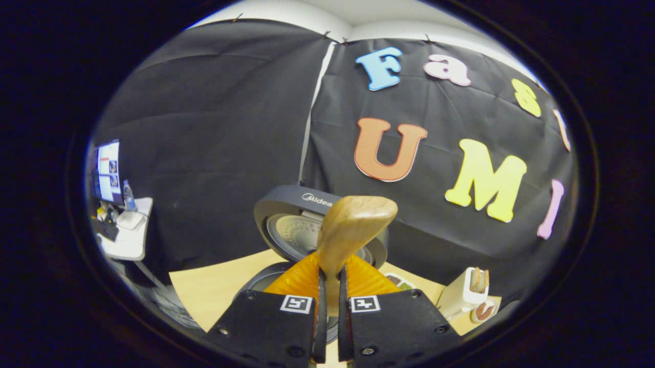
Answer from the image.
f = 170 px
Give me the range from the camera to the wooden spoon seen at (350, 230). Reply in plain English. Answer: The camera sees the wooden spoon seen at (350, 230) at a depth of 0.079m.
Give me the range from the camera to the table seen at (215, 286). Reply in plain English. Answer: The camera sees the table seen at (215, 286) at a depth of 0.330m.
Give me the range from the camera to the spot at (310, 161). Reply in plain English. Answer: The camera sees the spot at (310, 161) at a depth of 0.793m.
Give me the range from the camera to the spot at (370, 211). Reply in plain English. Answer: The camera sees the spot at (370, 211) at a depth of 0.079m.
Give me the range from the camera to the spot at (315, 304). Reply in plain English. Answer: The camera sees the spot at (315, 304) at a depth of 0.060m.
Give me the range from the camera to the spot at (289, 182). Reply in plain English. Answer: The camera sees the spot at (289, 182) at a depth of 0.816m.
